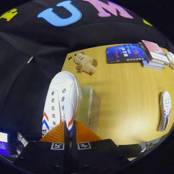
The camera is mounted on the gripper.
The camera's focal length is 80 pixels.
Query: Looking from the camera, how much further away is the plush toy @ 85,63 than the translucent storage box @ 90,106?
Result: 26.0 cm.
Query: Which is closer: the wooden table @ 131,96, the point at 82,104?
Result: That's the point at 82,104.
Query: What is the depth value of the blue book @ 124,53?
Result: Somewhere near 43.7 cm.
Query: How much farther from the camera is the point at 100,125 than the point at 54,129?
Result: The point at 100,125 is farther by 25.8 cm.
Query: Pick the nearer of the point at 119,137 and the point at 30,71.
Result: The point at 119,137 is closer.
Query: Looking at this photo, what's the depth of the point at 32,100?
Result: 71.7 cm, roughly.
